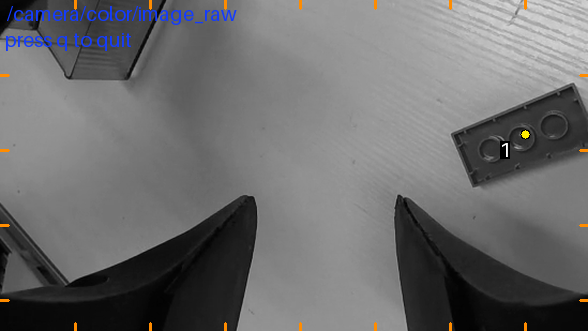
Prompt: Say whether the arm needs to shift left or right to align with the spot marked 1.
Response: right

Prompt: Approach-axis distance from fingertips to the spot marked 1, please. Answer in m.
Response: 0.064

